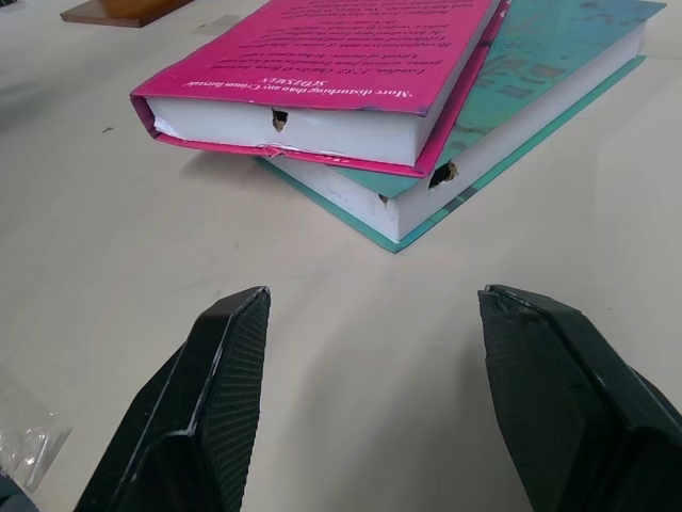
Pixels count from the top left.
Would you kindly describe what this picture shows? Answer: Two dark gripper fingers reach over a pale surface where a pink book lies on top of a teal one, both with small damaged spots on their edges.
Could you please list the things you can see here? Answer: Pink book, teal book, dark gripper fingers, clear plastic, brown wooden object
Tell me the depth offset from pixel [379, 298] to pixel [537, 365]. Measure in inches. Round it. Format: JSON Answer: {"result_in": -3}
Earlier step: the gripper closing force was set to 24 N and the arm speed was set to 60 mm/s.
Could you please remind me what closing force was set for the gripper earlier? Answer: 24 N
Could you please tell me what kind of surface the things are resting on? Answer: They are resting on a plain, light-coloured flat surface.
